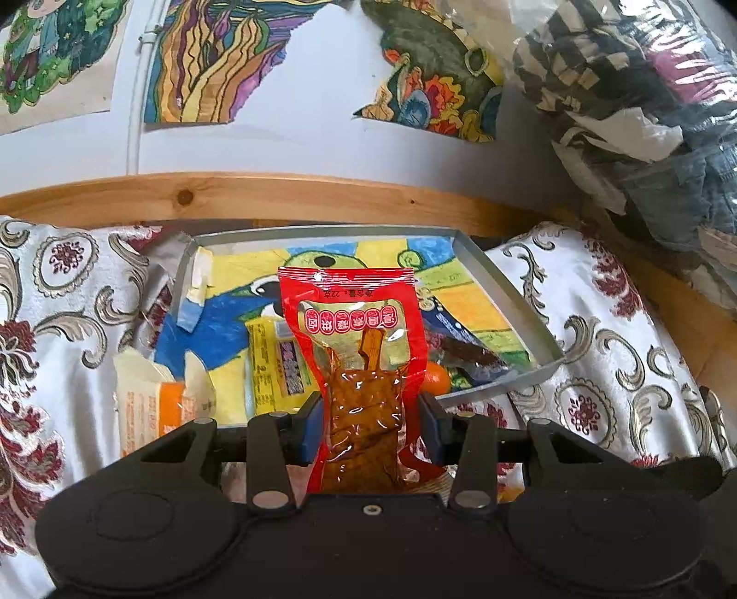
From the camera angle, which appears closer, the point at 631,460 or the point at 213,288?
the point at 631,460

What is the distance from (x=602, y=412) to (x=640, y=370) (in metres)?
0.06

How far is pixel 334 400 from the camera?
0.479 feet

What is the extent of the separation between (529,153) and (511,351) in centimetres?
40.6

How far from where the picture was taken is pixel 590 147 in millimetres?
325

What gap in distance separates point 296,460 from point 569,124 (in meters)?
0.44

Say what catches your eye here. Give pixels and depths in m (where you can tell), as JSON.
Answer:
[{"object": "yellow flat packet", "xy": [272, 363], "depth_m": 0.254}, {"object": "orange panel", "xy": [170, 407], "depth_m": 0.150}, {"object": "bright crayon drawing", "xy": [447, 295]}]

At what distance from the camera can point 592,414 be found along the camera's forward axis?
28.9 cm

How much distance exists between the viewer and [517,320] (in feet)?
1.19

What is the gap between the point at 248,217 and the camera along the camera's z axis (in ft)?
1.24

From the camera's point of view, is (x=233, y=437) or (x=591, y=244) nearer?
(x=233, y=437)

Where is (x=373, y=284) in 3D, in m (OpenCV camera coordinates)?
(0.000, -0.018, 0.188)

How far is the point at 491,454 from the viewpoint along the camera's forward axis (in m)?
0.08

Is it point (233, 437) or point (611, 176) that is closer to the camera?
point (233, 437)

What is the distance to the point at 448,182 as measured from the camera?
0.51 m

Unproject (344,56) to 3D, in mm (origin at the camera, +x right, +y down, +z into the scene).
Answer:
(-39, -355, 370)

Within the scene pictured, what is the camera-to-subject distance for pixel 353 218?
1.388ft

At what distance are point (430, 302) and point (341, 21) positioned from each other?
40.1cm
